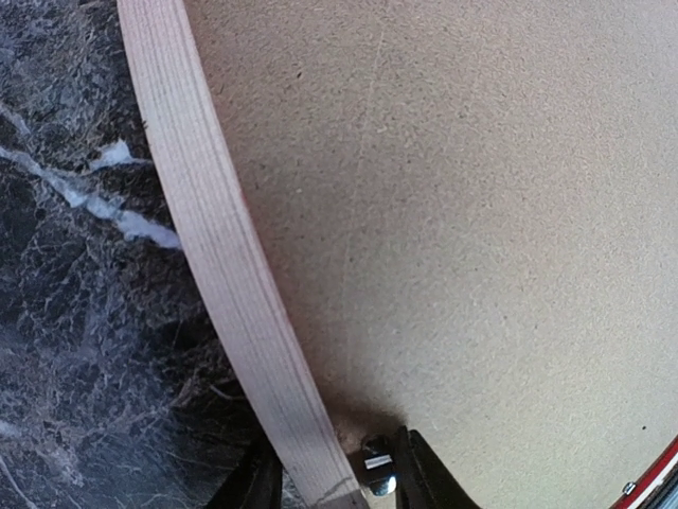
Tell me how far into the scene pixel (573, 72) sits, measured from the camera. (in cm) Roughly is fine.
10cm
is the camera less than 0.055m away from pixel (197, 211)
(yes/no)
No
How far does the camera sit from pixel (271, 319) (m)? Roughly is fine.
0.08m
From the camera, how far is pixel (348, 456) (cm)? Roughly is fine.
10cm
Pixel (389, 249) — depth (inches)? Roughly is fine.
4in
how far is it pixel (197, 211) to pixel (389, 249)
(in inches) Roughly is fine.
2in
